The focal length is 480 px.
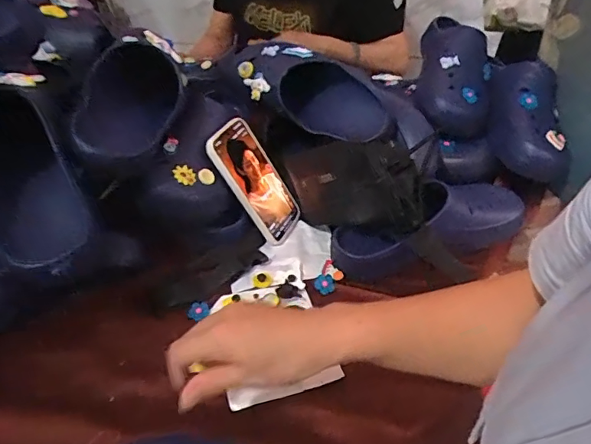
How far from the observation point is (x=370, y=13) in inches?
57.59

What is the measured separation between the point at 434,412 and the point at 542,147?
0.471 meters

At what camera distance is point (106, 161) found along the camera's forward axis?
50.7 centimetres

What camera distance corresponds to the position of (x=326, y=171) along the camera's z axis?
61.5 cm

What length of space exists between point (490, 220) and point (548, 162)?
0.198 m

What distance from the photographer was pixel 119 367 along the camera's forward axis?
50.9cm

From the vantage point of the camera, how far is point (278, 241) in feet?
2.152

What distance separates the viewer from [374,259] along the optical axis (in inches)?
23.01

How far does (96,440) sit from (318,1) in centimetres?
119.9

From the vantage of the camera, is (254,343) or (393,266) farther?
(393,266)

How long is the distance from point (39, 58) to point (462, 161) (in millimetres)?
630

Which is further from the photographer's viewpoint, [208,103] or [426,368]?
[208,103]

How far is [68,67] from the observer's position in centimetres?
68.5

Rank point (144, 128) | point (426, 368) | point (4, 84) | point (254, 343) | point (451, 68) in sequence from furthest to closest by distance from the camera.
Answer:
point (451, 68) > point (144, 128) > point (4, 84) > point (426, 368) > point (254, 343)

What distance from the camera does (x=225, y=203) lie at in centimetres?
61.3

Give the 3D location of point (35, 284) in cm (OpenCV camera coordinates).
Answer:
(-28.1, 6.8, 51.8)

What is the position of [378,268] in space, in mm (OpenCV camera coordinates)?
(102, 57, 585)

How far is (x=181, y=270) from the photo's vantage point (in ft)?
1.935

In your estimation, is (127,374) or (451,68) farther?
(451,68)

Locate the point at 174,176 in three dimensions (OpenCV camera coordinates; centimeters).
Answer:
(-14.3, -5.4, 56.6)

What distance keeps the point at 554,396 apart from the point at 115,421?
1.316 ft

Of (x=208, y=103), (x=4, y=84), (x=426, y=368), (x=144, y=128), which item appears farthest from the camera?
(x=208, y=103)

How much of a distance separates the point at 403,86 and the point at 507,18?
40.3 centimetres
